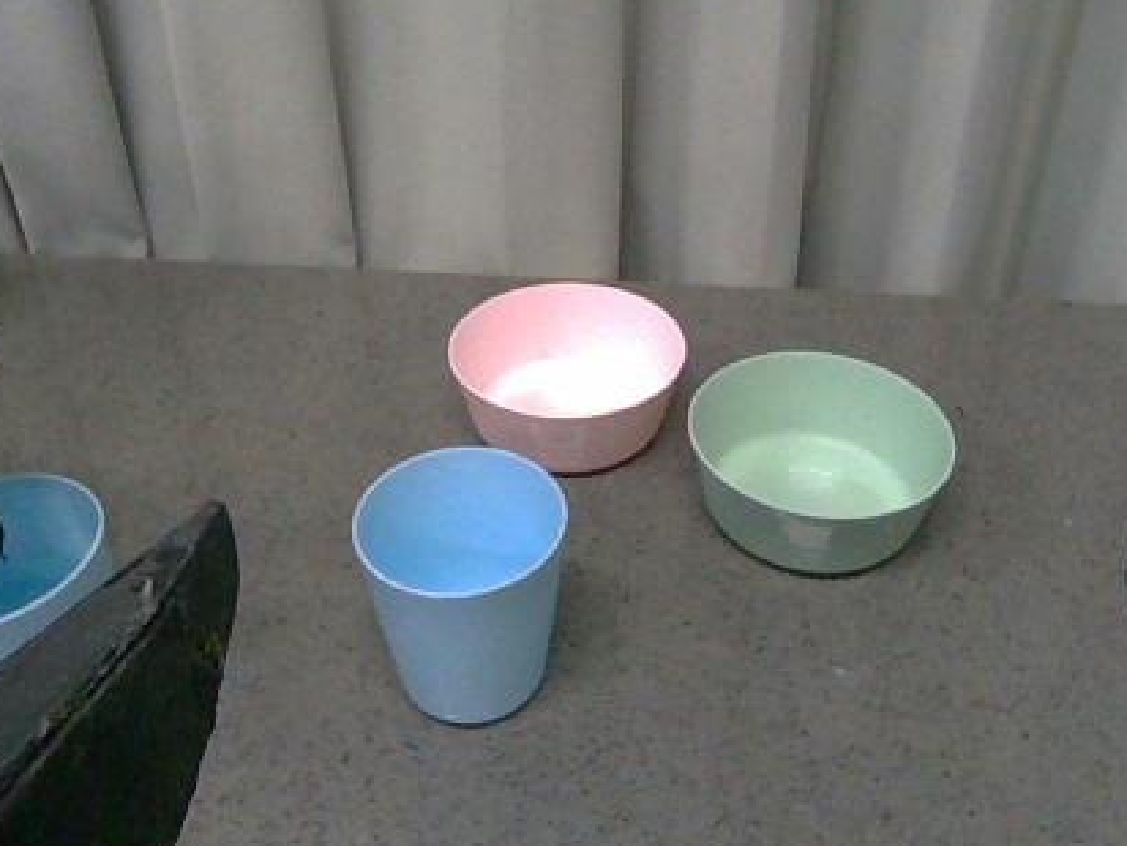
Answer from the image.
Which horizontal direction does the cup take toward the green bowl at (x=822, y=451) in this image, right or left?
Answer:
right
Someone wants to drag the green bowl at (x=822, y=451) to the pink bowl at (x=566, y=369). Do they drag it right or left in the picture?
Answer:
left
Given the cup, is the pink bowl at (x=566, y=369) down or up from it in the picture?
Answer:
up
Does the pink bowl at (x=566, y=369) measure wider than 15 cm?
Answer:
No.
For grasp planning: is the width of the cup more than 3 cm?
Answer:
Yes.
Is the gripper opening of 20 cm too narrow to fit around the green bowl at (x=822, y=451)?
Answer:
No.
